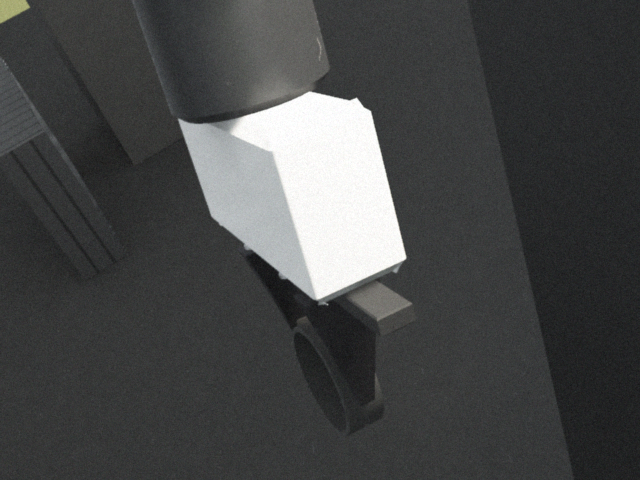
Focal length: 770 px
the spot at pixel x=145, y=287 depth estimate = 205.9 centimeters
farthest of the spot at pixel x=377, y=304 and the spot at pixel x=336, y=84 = the spot at pixel x=336, y=84
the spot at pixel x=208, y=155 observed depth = 25.9 centimeters
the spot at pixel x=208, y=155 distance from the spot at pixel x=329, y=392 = 10.4 centimeters
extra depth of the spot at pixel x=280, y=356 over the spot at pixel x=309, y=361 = 141.2 centimeters
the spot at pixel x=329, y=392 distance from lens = 29.6 centimeters
